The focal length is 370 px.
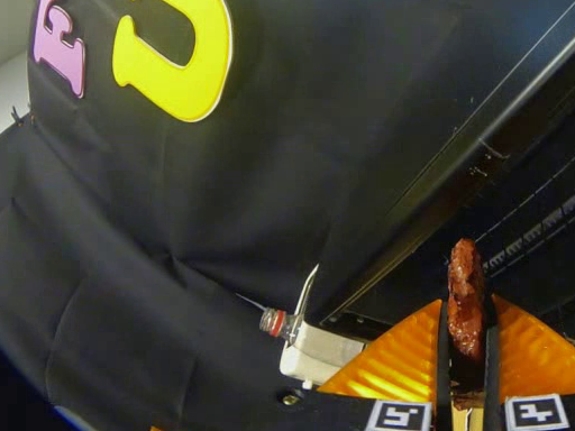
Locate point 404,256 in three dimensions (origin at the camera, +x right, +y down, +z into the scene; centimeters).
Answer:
(5.6, 2.4, 17.1)

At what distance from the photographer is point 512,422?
56 mm

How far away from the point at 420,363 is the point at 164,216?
2.745ft

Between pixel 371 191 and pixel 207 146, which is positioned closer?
pixel 371 191

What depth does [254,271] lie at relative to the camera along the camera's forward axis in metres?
0.858

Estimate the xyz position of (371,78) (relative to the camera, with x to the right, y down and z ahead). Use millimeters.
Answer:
(109, -219, 468)

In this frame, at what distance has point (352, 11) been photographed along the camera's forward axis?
1.322 feet

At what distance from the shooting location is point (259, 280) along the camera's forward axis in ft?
2.855

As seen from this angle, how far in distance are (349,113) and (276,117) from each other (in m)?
0.123

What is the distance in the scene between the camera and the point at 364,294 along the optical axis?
226mm

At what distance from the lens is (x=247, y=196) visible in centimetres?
71.5

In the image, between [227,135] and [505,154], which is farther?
[227,135]

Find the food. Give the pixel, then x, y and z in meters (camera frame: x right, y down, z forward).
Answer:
(466, 302), at (0.057, 0.036, 0.109)

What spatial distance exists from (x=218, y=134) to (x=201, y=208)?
0.692 feet

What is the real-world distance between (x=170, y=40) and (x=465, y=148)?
0.585 metres

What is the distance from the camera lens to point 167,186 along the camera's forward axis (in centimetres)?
79.3

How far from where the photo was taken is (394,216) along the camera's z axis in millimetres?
166

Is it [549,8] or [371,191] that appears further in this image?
[371,191]
